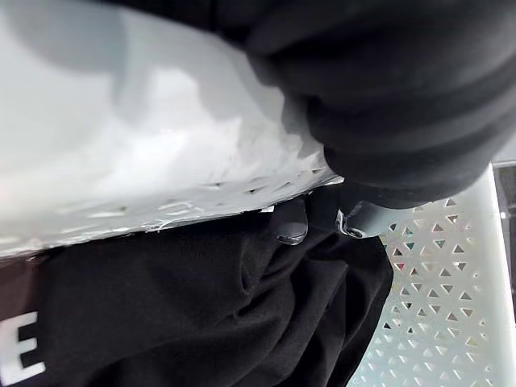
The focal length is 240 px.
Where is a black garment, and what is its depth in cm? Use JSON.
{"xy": [208, 304], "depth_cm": 9.0}
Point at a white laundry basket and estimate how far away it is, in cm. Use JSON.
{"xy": [140, 125], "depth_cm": 4.7}
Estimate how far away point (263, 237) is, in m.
0.105
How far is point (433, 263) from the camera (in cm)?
15.0
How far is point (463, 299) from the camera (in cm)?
14.0
